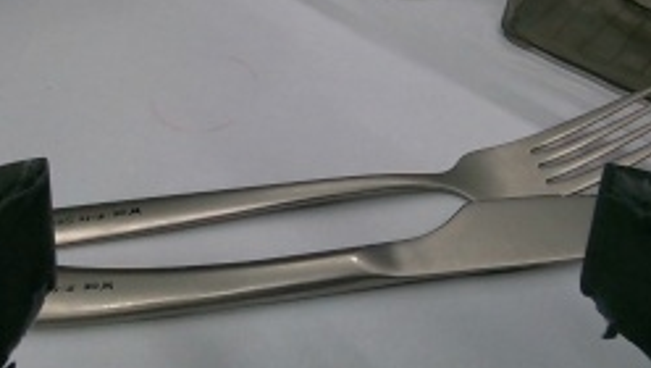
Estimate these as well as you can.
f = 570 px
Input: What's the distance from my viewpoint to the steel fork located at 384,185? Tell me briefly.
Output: About 17.3 cm.
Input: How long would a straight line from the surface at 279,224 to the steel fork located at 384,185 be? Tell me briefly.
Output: Approximately 3.3 cm.
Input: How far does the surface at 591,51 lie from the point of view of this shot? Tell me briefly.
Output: Maybe 19.6 cm.
